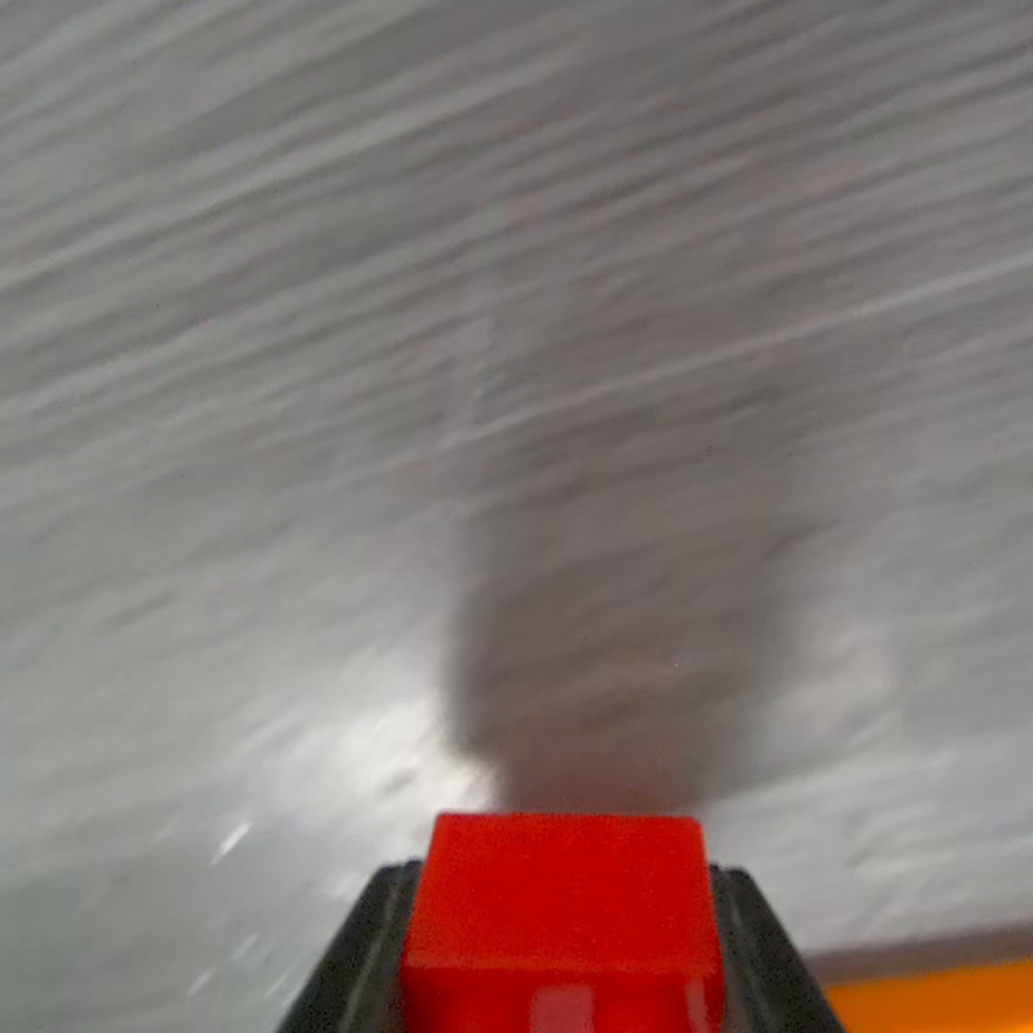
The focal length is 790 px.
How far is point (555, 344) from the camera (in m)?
0.089
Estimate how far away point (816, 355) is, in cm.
8.6
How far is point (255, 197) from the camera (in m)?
0.087
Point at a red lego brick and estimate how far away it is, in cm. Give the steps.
Position in the image: (560, 965)
Edges: (402, 983), (720, 983)
Span in the image = 720 - 402 = 318 px
Real span ≈ 3.0 cm
Distance = focal length × real span / span in the image = 790 × 3.0 / 318 = 7.5 cm
